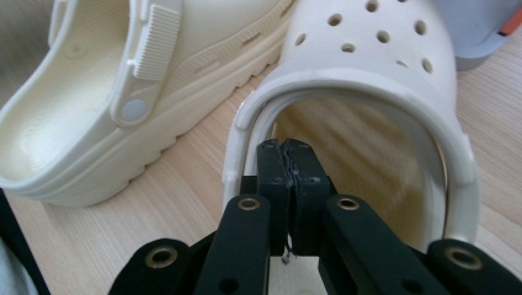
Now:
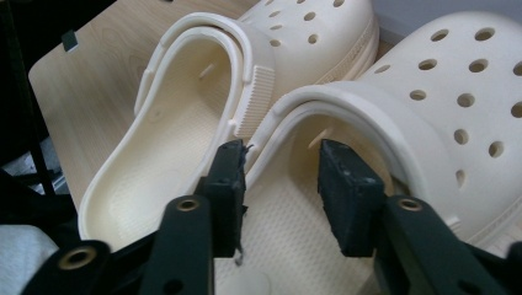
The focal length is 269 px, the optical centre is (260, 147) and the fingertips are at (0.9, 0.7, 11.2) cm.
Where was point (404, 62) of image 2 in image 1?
[314, 25]
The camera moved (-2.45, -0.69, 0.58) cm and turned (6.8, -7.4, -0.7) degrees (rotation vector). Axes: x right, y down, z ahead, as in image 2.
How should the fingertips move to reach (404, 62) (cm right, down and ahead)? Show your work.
Match in image 1: (314, 25)
Lens distortion: small
Without the rotation = (314, 25) rotated by (-6.8, 7.4, 0.7) degrees = (349, 59)
Disparity in x = 349 − 404 = -55 px
Pixels from centre = 349 − 260 = 89 px
Depth = (focal length × move right − pixels from centre × move ahead) / disparity = (269 × (-2.45) − 89 × 0.58) / (-55) = (-659.05 − 51.62) / (-55) = -710.67 / (-55) = 12.9 cm
Right of the camera = (x − centre x) × depth / focal length = (404 − 260) × 12.9 / 269 = 6.9 cm
Down from the camera = (y − centre y) × depth / focal length = (62 − 147) × 12.9 / 269 = -4.1 cm
From the fingertips = (right, down, depth) − fingertips = (6.9, -4.1, 12.9) − (0.9, 0.7, 11.2) = (6.0, -4.8, 1.7) cm
Between the fingers? no
